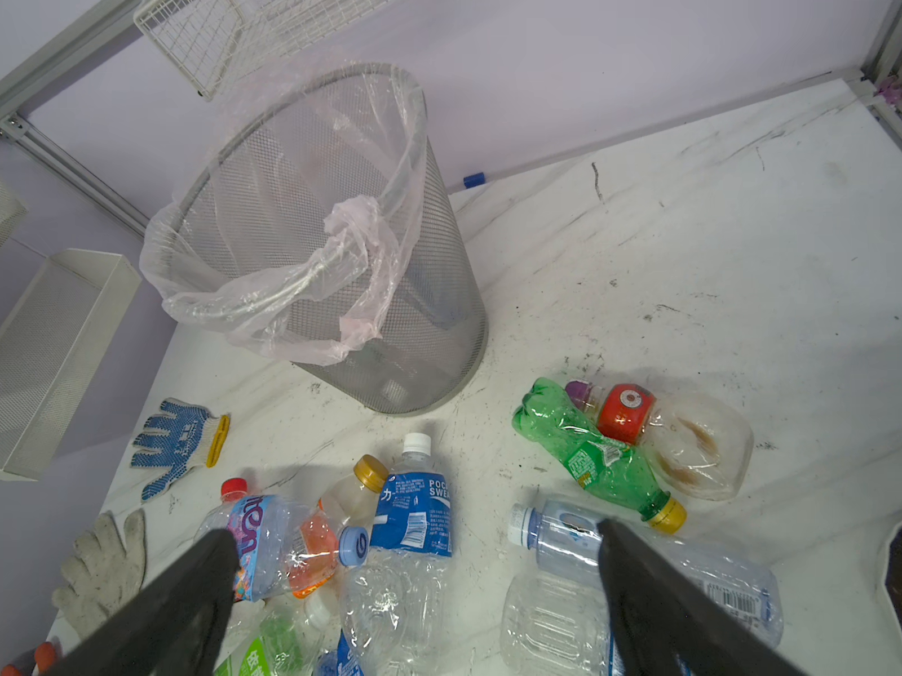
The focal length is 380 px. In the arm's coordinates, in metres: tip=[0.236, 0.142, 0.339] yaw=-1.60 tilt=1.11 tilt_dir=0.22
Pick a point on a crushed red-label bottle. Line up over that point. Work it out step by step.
Crushed red-label bottle: at (668, 432)
Going straight down, the gripper lands at: (566, 579)
Gap right in the picture ≈ 0.105 m
Gap up in the picture ≈ 0.095 m
Picture right, in the arm's axes = (cos(yaw), sin(yaw)) = (cos(-1.60), sin(-1.60)) = (-0.029, -1.000)
Picture up, in the arm's axes = (-sin(yaw), cos(yaw)) = (1.000, -0.029)
Move = gap right · picture right + gap up · picture up = 0.105 · (-0.029, -1.000) + 0.095 · (1.000, -0.029) = (0.092, -0.108) m
New position = tip + move = (0.236, 0.142) + (0.092, -0.108) = (0.328, 0.034) m
Length of the move = √(0.092² + (-0.108)²) = 0.142 m
Lined up before moving (within 0.02 m)? 0.142 ≥ 0.02, so no
